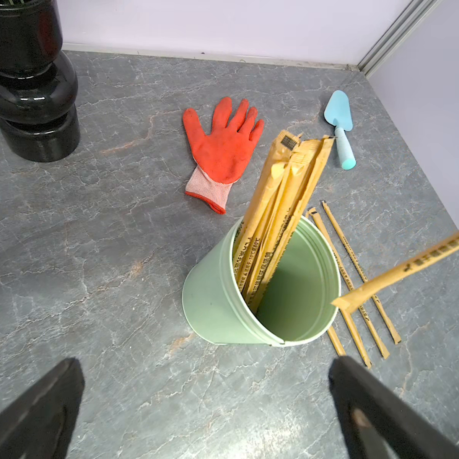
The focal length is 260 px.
In a copy of this image mirrored left-to-right, is the orange glove at pixel (222, 150) to the right or left of the black vase at pixel (18, 69)?
left

In Hebrew reading order, which of the black vase at pixel (18, 69) or the orange glove at pixel (222, 150) would be read last?
the black vase

